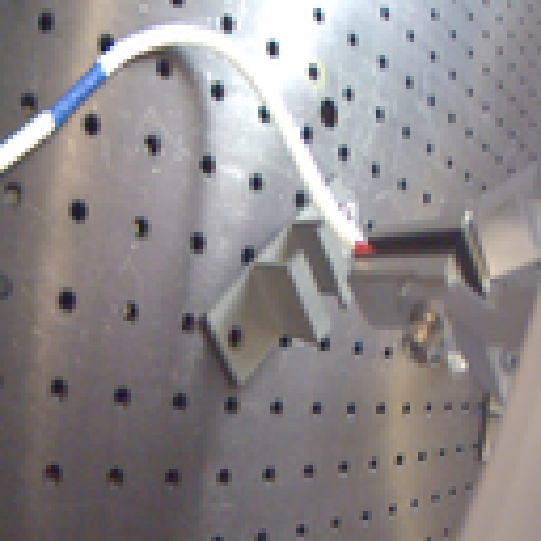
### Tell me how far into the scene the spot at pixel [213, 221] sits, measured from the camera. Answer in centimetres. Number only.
18.2

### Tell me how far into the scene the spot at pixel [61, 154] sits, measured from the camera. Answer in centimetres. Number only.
14.5

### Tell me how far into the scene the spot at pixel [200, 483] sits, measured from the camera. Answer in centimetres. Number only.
18.2

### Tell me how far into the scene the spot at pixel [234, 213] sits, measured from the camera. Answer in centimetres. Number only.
18.8

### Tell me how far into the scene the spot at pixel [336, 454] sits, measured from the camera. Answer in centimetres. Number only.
22.8

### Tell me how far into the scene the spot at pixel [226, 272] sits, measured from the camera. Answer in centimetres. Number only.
18.6

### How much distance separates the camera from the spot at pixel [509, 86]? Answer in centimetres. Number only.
34.2

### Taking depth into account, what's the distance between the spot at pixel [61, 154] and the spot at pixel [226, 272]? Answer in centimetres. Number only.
7.7

